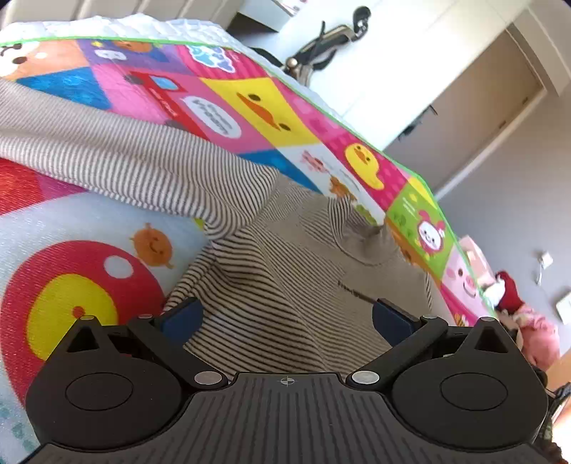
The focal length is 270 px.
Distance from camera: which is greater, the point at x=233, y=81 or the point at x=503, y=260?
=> the point at x=503, y=260
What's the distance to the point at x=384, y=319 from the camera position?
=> ~122 millimeters
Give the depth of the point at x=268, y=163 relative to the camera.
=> ~311 millimeters
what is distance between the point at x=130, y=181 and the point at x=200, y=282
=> ~82 millimeters
